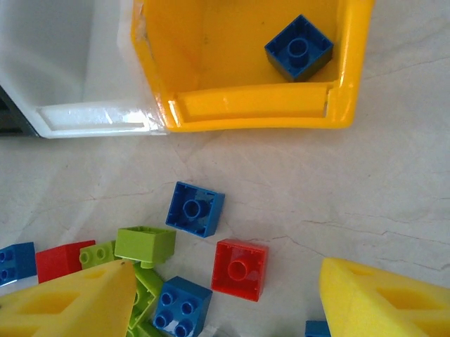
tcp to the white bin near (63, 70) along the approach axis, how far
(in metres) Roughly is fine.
0.18 metres or so.

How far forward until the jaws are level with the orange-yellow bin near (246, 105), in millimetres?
101 millimetres forward.

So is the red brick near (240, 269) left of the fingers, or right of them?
Confirmed: right.

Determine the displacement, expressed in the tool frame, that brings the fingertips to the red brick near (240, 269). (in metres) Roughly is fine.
In the end effector's own frame, reaching the red brick near (240, 269) takes a move of 0.01 metres right, 0.07 metres down and 0.07 metres forward.

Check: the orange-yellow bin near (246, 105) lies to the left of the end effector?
No

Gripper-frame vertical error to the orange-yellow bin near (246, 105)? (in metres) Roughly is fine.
The gripper's vertical error to the orange-yellow bin near (246, 105), expressed in its own frame, is 0.03 metres up.

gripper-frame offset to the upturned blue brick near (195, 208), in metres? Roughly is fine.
You'd move 0.02 metres left, 0.04 metres down and 0.10 metres forward.

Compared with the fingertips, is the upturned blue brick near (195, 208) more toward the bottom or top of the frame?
The upturned blue brick near (195, 208) is closer to the top edge than the fingertips.

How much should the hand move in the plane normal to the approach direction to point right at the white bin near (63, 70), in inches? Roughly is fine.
Aligning the claw with the white bin near (63, 70) in the gripper's own frame takes 6 inches left and 2 inches up.

